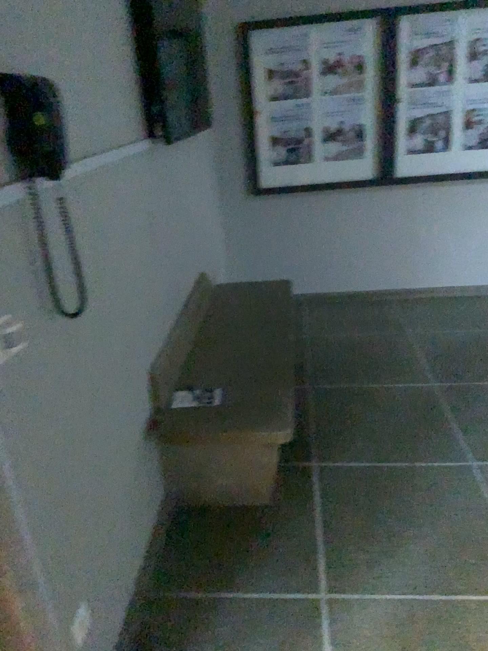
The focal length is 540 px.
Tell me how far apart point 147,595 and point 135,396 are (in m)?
0.68

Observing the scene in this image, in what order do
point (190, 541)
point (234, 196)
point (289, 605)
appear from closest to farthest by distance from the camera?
point (289, 605), point (190, 541), point (234, 196)

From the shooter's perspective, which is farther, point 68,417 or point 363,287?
point 363,287

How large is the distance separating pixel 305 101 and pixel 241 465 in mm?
2663

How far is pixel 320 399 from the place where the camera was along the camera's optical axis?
293 cm

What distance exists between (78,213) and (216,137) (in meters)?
2.66

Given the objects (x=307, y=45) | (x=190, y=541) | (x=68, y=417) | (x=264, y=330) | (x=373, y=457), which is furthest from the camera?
(x=307, y=45)

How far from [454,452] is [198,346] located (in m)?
1.27

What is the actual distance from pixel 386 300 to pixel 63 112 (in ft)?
10.6

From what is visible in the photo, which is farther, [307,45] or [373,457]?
[307,45]

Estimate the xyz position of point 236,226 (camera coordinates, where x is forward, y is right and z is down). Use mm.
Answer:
(4164, -50, -705)

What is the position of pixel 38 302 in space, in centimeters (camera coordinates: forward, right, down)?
(117, -44, -3)

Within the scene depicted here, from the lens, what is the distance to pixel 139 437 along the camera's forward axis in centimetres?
193

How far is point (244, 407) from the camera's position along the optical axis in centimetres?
209

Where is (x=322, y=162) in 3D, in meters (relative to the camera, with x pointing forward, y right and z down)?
(3.94, 0.58, -1.13)

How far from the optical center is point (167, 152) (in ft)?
7.73

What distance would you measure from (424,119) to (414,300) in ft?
4.26

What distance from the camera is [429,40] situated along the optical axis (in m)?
3.59

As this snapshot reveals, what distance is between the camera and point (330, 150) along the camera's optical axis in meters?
3.90

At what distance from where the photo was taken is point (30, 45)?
1.20 metres

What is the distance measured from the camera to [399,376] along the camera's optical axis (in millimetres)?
3105

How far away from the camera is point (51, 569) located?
4.17ft
